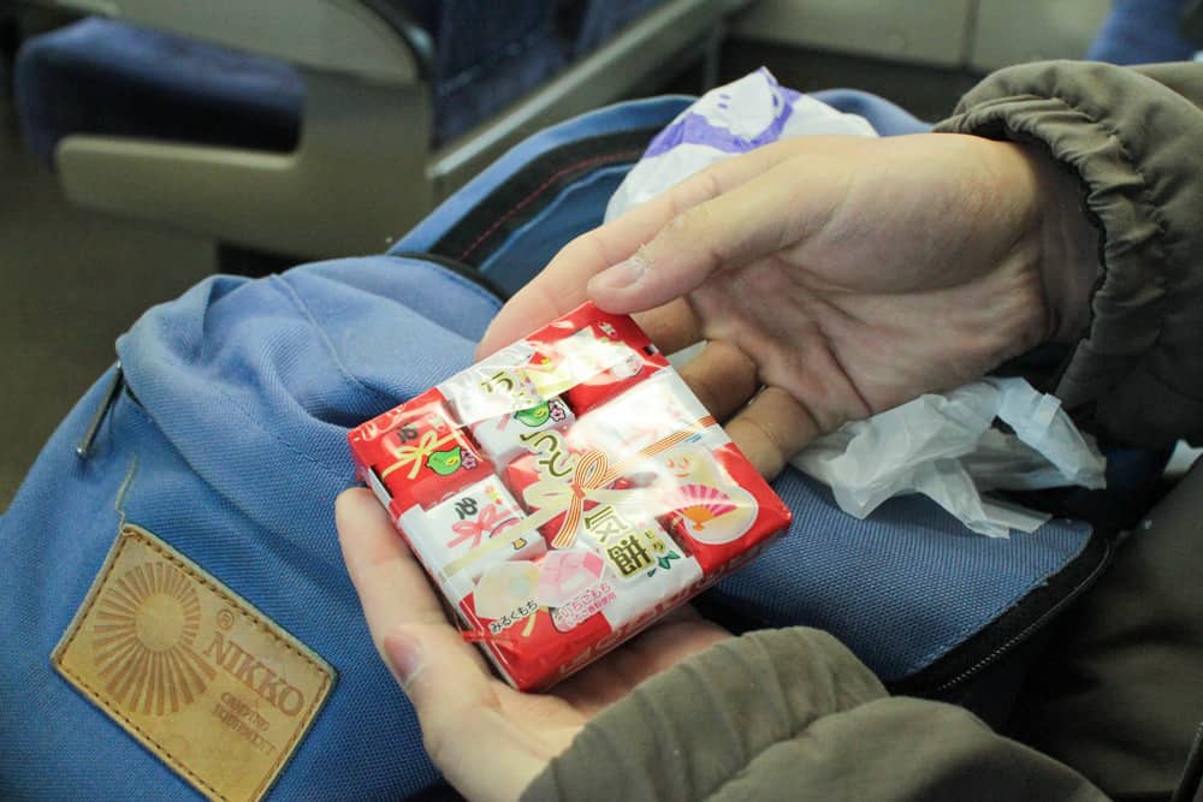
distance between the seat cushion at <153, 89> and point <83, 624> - 87 centimeters
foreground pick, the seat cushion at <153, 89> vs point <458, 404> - point <458, 404>
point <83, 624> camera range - 92 centimeters
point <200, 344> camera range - 101 centimeters
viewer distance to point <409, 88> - 146 centimeters
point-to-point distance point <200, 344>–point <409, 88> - 51 centimeters
